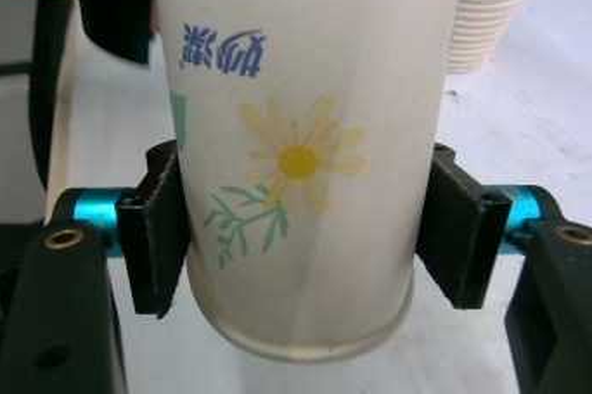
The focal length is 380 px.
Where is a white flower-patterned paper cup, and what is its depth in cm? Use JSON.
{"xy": [305, 59], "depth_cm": 6.3}
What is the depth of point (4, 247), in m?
0.312
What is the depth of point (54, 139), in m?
0.239
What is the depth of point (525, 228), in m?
0.078
